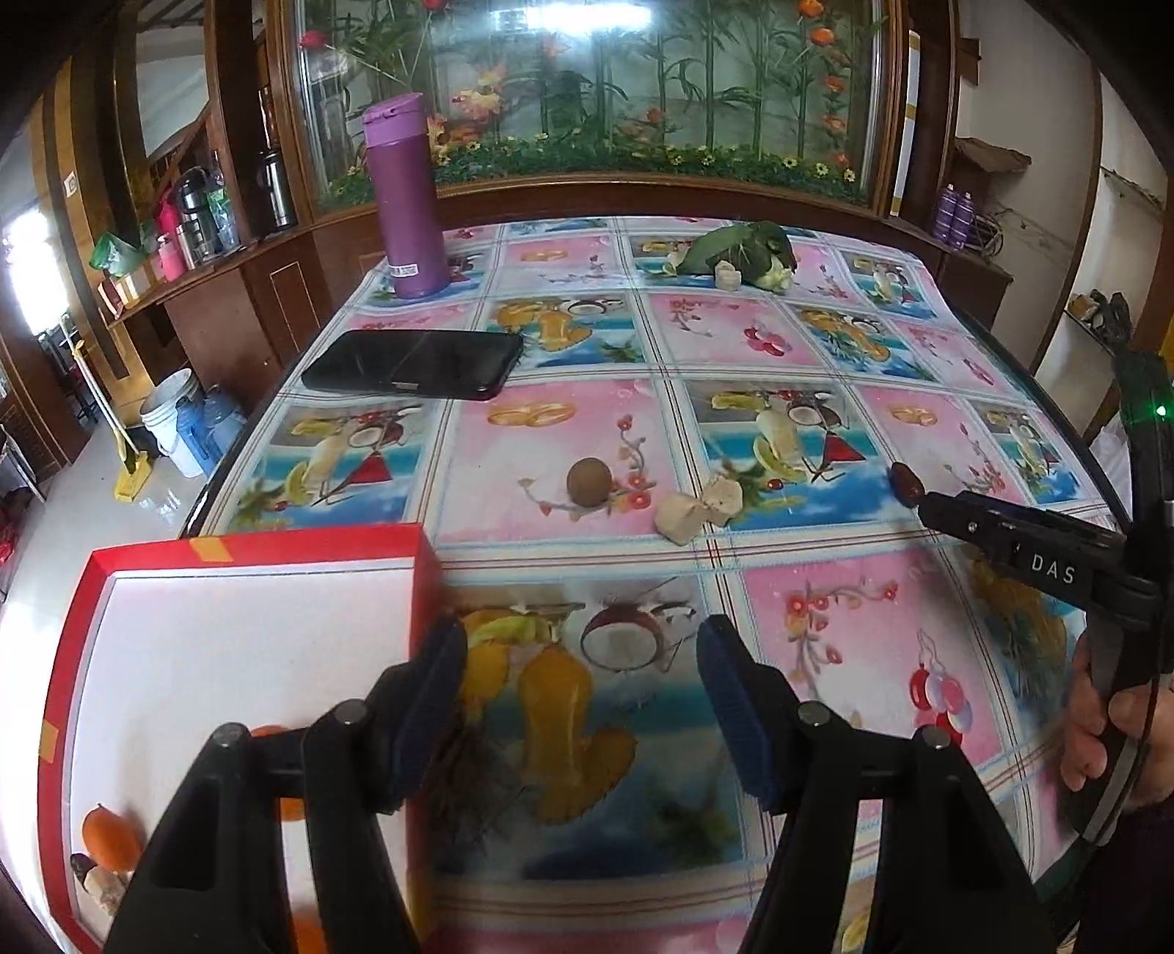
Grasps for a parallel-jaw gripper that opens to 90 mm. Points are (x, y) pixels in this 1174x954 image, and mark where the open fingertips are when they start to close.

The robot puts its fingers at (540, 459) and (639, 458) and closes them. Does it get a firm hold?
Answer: No

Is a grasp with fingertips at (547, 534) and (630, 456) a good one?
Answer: Yes

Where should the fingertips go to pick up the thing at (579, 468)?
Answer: [[551, 484], [629, 490]]

